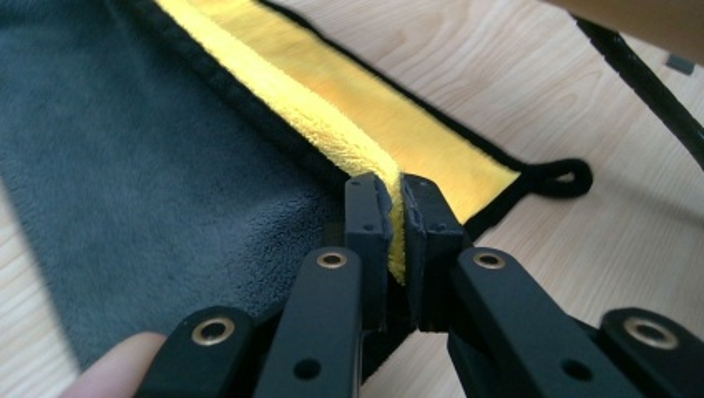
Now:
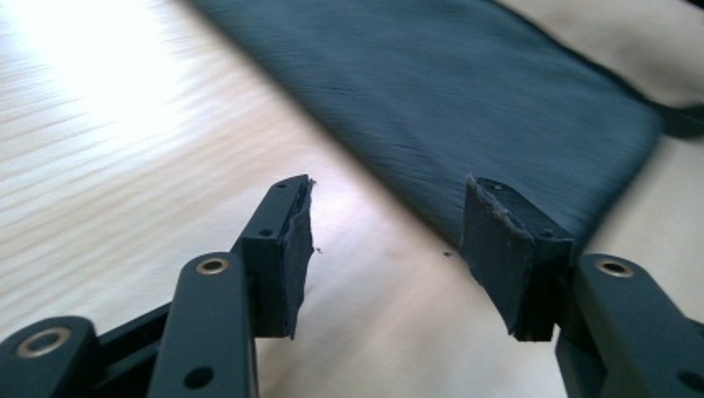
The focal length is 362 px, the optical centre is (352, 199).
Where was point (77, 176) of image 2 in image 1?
out of view
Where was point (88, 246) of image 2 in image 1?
out of view
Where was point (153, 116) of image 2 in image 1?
out of view
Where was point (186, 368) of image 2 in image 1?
on the gripper
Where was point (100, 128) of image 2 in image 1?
out of view
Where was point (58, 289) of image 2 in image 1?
out of view
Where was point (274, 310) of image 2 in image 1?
on the gripper
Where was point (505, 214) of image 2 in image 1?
on the gripper
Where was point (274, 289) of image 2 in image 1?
on the gripper
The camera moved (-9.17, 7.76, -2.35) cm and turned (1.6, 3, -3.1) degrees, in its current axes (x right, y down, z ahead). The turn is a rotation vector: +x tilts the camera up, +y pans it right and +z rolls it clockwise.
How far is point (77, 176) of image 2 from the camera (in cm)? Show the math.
In image 1: out of view, so can't triangulate
Depth ~ 12.4 cm
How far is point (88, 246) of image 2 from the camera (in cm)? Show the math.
In image 1: out of view, so can't triangulate
Depth ~ 11.1 cm
